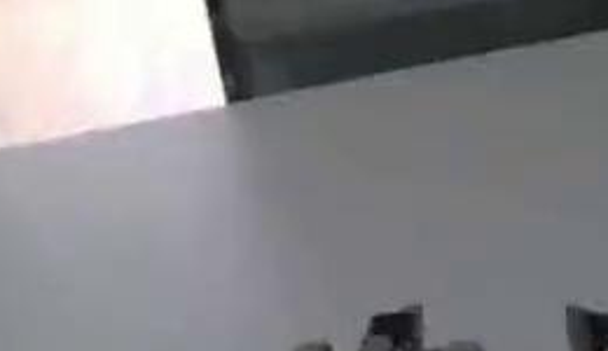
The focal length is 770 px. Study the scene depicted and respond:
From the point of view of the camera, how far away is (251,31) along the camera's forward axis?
3.632ft

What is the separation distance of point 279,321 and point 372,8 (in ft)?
2.748

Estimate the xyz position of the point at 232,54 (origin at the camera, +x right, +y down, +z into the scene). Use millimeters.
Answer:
(-125, -225, 1478)

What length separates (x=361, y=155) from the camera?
1.555ft

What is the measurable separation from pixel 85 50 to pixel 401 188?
1.401 m

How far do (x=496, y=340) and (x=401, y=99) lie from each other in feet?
0.911

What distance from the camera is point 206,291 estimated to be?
0.371 metres

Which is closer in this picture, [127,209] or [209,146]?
[127,209]

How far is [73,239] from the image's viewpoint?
0.442m

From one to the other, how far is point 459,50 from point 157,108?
26.45 inches

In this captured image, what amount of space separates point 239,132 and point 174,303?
19.8 cm

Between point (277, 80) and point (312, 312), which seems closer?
point (312, 312)

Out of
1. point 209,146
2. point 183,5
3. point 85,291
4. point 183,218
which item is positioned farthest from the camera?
point 183,5

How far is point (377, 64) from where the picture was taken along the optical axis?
1518 mm

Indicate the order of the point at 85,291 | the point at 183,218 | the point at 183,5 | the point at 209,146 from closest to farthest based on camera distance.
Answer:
the point at 85,291 < the point at 183,218 < the point at 209,146 < the point at 183,5

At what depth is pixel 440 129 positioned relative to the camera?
0.490m

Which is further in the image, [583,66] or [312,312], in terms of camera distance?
[583,66]

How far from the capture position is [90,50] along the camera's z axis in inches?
67.29

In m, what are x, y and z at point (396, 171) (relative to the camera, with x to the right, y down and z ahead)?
(0.055, -0.002, 0.446)

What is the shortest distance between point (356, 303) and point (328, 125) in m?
0.208

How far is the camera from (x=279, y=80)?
1.509 m

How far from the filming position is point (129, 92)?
1749mm

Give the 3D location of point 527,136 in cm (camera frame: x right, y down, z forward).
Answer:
(13.7, -2.3, 45.7)
